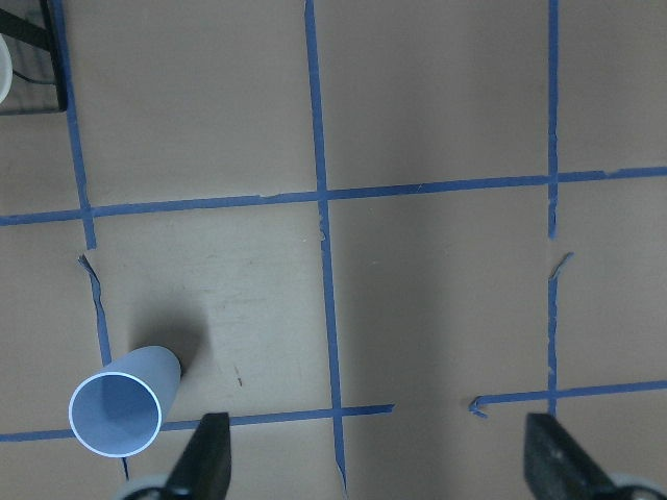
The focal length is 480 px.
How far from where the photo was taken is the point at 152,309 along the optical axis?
1.667ft

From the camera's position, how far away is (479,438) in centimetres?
54.2

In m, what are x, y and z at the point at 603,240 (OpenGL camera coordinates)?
(0.284, 0.013, -0.513)

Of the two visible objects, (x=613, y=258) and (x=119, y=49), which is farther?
(x=613, y=258)

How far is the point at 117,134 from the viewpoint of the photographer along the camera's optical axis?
480 millimetres

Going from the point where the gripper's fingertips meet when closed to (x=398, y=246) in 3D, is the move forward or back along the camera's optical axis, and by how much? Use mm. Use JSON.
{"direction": "forward", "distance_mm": 346}

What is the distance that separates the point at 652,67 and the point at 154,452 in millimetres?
665

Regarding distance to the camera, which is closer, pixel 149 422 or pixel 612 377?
pixel 149 422

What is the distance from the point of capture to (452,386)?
532 millimetres

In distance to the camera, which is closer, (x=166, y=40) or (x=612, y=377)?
(x=166, y=40)

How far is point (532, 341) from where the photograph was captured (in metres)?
0.527

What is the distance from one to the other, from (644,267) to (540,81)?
229mm

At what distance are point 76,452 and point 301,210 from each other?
36.3 centimetres

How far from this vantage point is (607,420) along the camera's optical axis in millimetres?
544

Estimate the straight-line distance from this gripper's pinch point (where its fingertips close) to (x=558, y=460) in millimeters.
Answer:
58

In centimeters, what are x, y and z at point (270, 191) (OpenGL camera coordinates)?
(-6.7, 6.2, -49.3)

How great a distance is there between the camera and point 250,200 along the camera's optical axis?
0.494 m

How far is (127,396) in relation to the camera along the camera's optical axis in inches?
19.09

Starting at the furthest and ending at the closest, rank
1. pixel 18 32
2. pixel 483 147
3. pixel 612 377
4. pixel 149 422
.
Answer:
1. pixel 612 377
2. pixel 483 147
3. pixel 149 422
4. pixel 18 32

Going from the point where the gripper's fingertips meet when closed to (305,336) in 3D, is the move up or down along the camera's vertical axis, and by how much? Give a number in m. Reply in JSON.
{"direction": "down", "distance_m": 0.034}

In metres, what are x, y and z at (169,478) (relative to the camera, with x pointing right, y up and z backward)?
(-0.039, -0.053, -0.113)

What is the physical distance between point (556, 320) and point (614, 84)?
250mm

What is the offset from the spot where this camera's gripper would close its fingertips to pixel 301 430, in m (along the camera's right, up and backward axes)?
(-0.051, -0.140, -0.374)

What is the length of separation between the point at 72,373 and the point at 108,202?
0.619ft

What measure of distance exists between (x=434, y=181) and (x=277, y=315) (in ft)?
0.705

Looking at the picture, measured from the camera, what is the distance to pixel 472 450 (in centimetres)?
54.4

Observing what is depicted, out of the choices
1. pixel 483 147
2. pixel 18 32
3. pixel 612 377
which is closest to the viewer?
pixel 18 32
